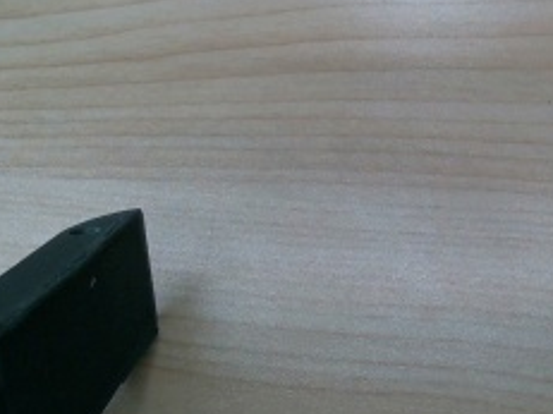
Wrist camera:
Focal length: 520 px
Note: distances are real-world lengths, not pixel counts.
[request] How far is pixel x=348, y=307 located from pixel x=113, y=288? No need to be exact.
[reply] Roughly 4 centimeters.
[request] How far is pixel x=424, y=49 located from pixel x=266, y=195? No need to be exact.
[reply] Roughly 5 centimeters.
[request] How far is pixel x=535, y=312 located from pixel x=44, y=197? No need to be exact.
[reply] Roughly 10 centimeters.
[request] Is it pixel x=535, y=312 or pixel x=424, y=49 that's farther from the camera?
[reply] Pixel x=424, y=49.
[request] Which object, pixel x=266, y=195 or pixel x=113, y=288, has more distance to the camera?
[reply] Pixel x=266, y=195.
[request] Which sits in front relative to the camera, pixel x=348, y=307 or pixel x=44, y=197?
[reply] Pixel x=348, y=307.
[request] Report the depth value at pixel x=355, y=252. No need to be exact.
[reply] Roughly 10 centimeters.
